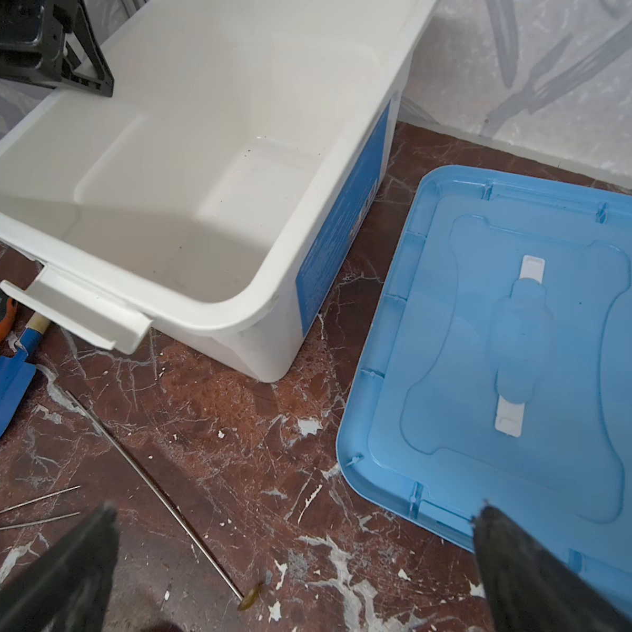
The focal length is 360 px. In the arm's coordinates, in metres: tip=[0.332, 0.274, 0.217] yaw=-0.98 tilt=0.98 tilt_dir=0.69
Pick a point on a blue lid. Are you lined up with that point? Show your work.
Blue lid: at (537, 356)
Spot straight below the gripper: (326, 527)
Error right in the picture ≈ 0.186 m
Error up in the picture ≈ 0.117 m
Picture right, in the arm's axes = (cos(yaw), sin(yaw)) = (cos(-0.98), sin(-0.98)) = (0.557, -0.830)
Picture up, in the arm's axes = (-sin(yaw), cos(yaw)) = (0.830, 0.557)
Move = error right × picture right + error up × picture up = 0.186 × (0.557, -0.830) + 0.117 × (0.830, 0.557) = (0.201, -0.089) m
Target = tip + move = (0.332, 0.274) + (0.201, -0.089) = (0.533, 0.185) m
Length of the move = √(0.201² + (-0.089)²) = 0.220 m
Lined up (within 0.02 m)? 0.220 ≥ 0.02, so no
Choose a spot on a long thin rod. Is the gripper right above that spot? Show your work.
Long thin rod: at (155, 488)
Spot straight below the gripper: (326, 527)
Error right in the picture ≈ -0.143 m
Error up in the picture ≈ 0.030 m
Picture right, in the arm's axes = (cos(yaw), sin(yaw)) = (cos(-0.98), sin(-0.98)) = (0.557, -0.830)
Picture up, in the arm's axes = (-sin(yaw), cos(yaw)) = (0.830, 0.557)
Move = error right × picture right + error up × picture up = -0.143 × (0.557, -0.830) + 0.030 × (0.830, 0.557) = (-0.055, 0.135) m
Target = tip + move = (0.332, 0.274) + (-0.055, 0.135) = (0.277, 0.409) m
Length of the move = √((-0.055)² + 0.135²) = 0.146 m
Lined up (within 0.02 m)? 0.146 ≥ 0.02, so no
